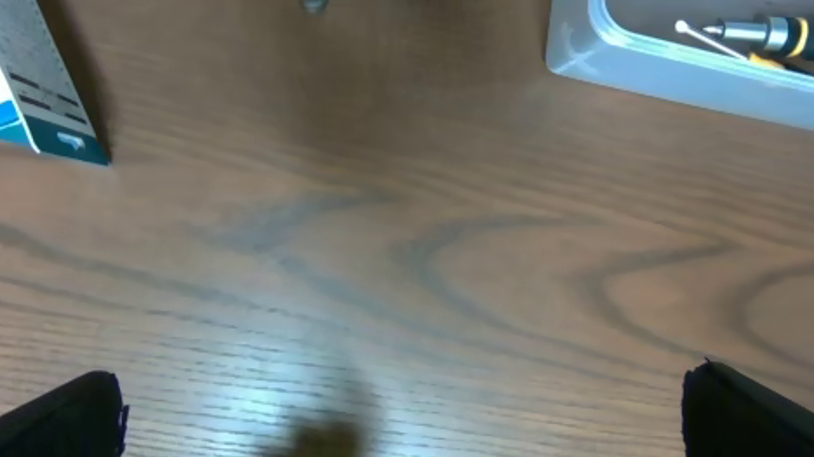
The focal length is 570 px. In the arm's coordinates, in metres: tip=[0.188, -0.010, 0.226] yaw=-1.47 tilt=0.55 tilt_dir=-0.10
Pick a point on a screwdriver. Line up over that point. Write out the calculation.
Screwdriver: at (793, 42)
Going straight down, the gripper lands at: (352, 284)
Gap right in the image ~ 0.273 m
Gap up in the image ~ 0.151 m
Image right, in the arm's axes = (cos(yaw), sin(yaw)) = (cos(-1.47), sin(-1.47)) = (0.101, -0.995)
Image up, in the arm's axes = (-sin(yaw), cos(yaw)) = (0.995, 0.101)
Move = gap right * image right + gap up * image up = 0.273 * (0.101, -0.995) + 0.151 * (0.995, 0.101) = (0.178, -0.256) m
Goal = tip + move = (0.188, -0.010) + (0.178, -0.256) = (0.366, -0.266) m
Distance to move = sqrt(0.178**2 + (-0.256)**2) = 0.312 m
Already lined up (within 0.02 m)? 0.312 >= 0.02, so no
